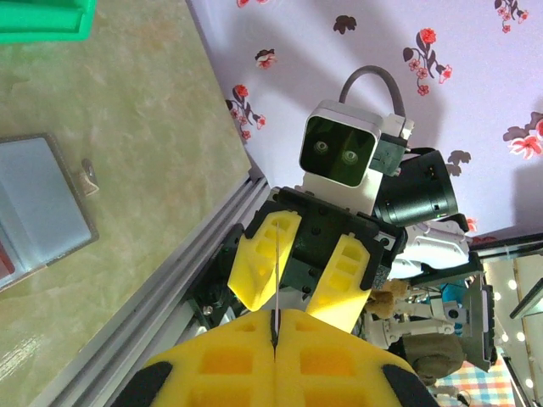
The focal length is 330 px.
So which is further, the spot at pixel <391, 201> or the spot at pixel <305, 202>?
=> The spot at pixel <391, 201> lies farther out.
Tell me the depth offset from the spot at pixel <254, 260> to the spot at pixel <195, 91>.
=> by 0.392 meters
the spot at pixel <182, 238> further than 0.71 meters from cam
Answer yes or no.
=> no
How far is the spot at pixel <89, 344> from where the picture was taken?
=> Roughly 0.284 meters.
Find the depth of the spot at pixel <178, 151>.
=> Roughly 0.477 meters.
